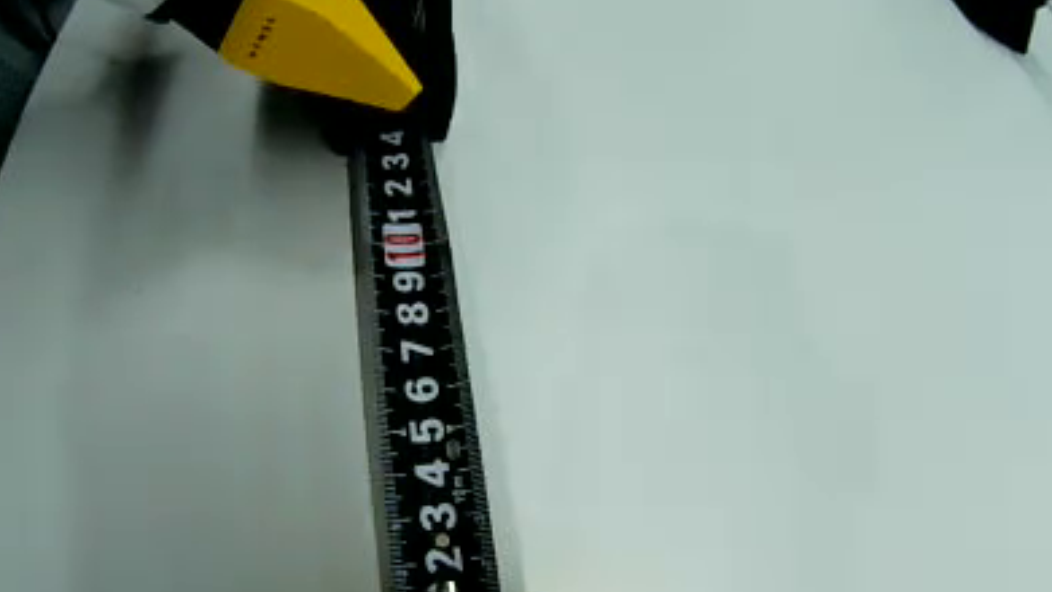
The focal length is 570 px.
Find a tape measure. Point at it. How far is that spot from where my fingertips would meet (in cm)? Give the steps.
Where the fingertips would meet: at (471, 587), depth ≈ 12.5 cm
Tape measure: at (429, 472), depth ≈ 11.7 cm
Forward = object depth - fingertip depth = 11.7 - 12.5 = -0.8 cm
Right of the fingertips ≈ -0.9 cm
Down from the fingertips ≈ -3.1 cm
Total distance = sqrt(forward^2 + right^2 + down^2) = sqrt((-0.8)^2 + (-0.9)^2 + (-3.1)^2) = 3.3 cm
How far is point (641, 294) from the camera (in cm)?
15.8
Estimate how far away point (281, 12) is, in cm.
11.9
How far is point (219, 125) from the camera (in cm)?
18.8
